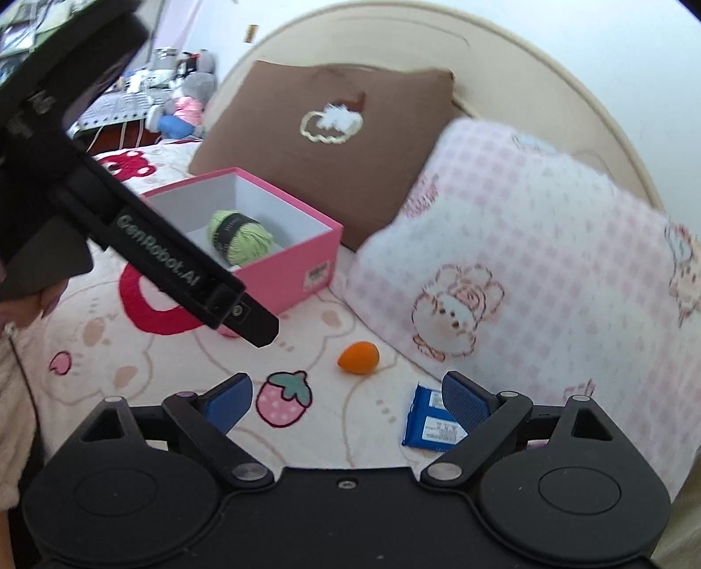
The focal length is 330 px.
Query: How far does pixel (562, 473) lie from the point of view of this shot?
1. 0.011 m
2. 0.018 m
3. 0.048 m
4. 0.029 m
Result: 3
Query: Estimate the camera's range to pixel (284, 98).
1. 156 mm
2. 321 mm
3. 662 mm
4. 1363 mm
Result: 3
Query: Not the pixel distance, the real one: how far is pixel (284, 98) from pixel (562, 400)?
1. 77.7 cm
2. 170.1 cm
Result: 1
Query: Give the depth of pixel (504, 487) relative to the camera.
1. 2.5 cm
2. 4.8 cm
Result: 2
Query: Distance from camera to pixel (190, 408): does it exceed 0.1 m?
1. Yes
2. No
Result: 2
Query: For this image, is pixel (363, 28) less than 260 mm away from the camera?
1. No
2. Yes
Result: 1
